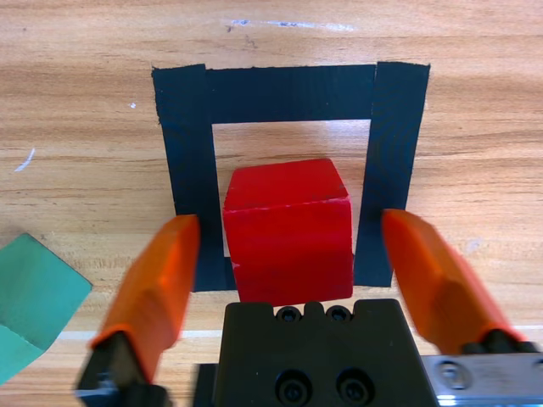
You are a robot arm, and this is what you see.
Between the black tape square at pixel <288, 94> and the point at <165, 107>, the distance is 4.7 centimetres.
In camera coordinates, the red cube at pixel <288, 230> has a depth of 10.3 centimetres.
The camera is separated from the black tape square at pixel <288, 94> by 12.6 centimetres.
